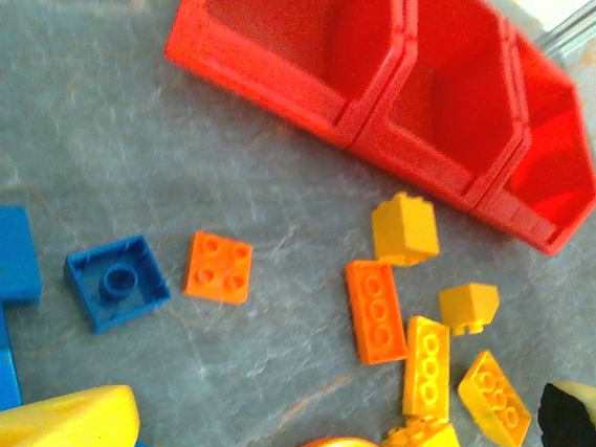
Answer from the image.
Horizontal move in the image needed to bring the blue brick at (115,277) to the yellow brick at (403,220): right.
The side of the image the orange square brick at (220,261) must move toward to reach the blue brick at (115,277) is the left.
Pushing the blue brick at (115,277) to the yellow brick at (403,220) moves it, in depth from the camera, farther
